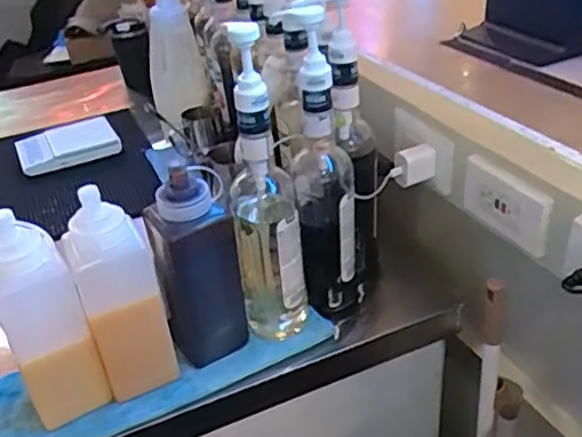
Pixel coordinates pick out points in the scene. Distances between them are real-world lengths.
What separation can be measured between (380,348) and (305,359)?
9.2cm

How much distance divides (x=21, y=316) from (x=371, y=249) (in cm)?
43.3

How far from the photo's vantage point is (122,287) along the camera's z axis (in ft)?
2.141

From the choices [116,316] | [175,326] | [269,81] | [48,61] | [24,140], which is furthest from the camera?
[48,61]

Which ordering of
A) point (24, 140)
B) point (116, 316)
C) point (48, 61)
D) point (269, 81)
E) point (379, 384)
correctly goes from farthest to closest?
point (48, 61), point (24, 140), point (269, 81), point (379, 384), point (116, 316)

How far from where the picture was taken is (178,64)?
3.997ft

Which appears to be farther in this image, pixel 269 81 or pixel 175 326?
pixel 269 81

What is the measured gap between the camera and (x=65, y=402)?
0.695 meters

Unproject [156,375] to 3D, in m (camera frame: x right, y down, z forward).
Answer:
(-0.152, 0.178, 0.727)

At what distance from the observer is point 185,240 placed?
2.210ft

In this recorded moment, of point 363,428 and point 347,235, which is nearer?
point 347,235

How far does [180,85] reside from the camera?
1.281 metres

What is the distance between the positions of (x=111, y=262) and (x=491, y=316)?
392mm

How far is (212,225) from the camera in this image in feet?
2.231

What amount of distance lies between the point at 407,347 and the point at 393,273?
0.114m

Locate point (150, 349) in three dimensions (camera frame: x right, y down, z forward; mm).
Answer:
(-155, 144, 709)

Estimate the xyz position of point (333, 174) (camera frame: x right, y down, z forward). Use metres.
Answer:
(0.048, -0.049, 0.732)

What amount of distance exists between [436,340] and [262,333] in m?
0.221

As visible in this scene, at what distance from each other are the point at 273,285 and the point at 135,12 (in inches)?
36.59

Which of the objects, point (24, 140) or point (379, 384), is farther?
point (24, 140)

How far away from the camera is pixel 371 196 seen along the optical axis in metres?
0.783

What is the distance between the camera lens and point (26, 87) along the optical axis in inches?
63.85

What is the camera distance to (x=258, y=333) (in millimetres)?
793
